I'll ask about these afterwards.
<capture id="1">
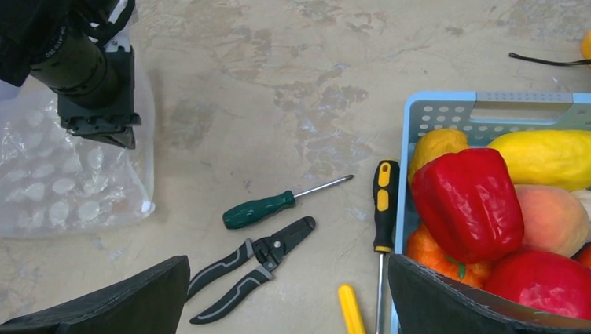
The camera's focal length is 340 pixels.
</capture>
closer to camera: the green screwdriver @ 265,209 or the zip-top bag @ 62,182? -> the green screwdriver
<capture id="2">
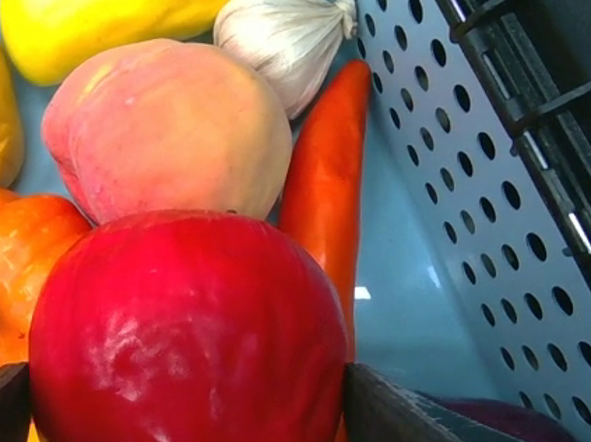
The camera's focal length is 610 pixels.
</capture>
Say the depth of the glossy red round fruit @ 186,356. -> 11.4 cm
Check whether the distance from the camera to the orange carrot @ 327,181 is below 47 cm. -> yes
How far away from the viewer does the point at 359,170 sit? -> 21.2 cm
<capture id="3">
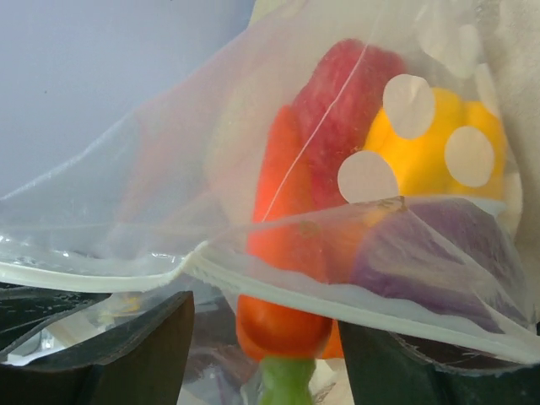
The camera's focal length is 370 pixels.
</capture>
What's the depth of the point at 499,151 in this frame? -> 19.6 cm
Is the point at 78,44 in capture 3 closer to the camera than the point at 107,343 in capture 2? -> no
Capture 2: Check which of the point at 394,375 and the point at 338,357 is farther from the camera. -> the point at 394,375
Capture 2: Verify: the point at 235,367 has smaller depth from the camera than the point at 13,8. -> yes
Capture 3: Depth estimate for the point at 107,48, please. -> 44.4 cm
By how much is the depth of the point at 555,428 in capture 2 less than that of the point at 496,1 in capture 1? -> 29.1 cm
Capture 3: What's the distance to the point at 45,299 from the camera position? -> 12.6 cm
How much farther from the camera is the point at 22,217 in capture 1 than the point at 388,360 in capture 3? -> 40.0 cm
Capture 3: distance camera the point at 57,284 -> 11.4 cm
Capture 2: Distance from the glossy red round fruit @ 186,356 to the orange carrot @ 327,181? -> 10.3 cm
